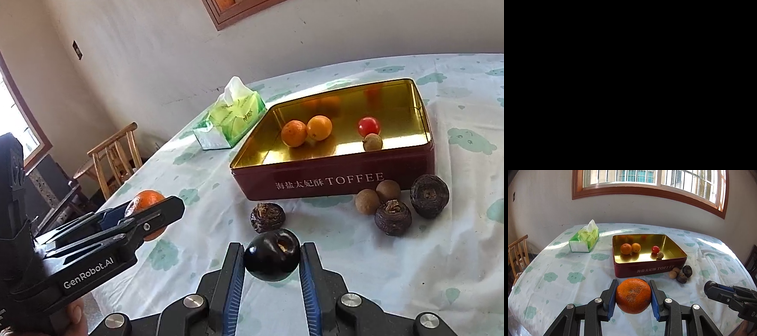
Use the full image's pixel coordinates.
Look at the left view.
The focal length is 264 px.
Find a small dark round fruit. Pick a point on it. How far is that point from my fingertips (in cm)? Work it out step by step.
Where the fingertips would meet: pixel (274, 256), depth ~ 12.9 cm
Small dark round fruit: pixel (272, 254), depth ~ 11.1 cm
Forward = object depth - fingertip depth = 11.1 - 12.9 = -1.8 cm
Right of the fingertips ~ -0.1 cm
Down from the fingertips ~ -0.6 cm
Straight-line distance = sqrt(forward**2 + right**2 + down**2) = sqrt((-1.8)**2 + (-0.1)**2 + (-0.6)**2) = 1.9 cm
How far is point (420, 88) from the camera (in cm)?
38.6
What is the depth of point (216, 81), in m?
1.137
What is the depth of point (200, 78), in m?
1.177
